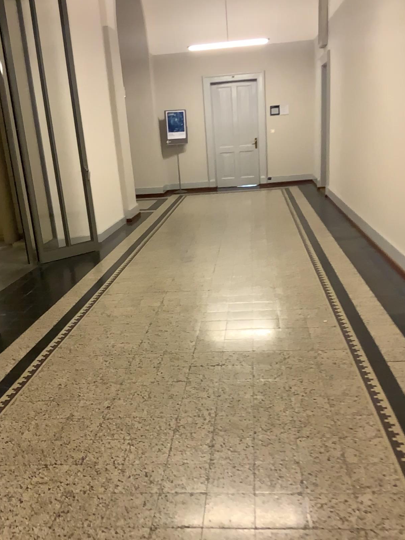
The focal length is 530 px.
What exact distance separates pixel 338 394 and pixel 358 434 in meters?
0.41

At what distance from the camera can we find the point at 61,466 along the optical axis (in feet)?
8.03

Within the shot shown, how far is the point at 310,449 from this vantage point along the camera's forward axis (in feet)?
8.04

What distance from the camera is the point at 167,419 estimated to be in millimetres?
2803

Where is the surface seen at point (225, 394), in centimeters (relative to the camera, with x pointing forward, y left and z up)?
(302, -13, -71)

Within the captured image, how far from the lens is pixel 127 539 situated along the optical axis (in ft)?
6.50

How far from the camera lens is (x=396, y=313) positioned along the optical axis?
4007 millimetres

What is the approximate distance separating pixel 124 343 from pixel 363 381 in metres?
1.67

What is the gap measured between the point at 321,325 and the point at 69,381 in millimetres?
1813

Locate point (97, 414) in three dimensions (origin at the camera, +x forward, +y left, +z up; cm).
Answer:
(290, 58, -79)

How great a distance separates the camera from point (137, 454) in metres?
2.51

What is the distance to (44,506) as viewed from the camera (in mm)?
2183

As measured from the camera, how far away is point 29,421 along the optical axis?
9.36 feet

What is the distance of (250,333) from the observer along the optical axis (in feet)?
12.6

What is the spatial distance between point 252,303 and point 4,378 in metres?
2.03

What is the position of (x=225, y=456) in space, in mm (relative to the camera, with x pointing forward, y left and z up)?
(2445, -106, -861)

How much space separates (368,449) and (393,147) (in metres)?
3.40
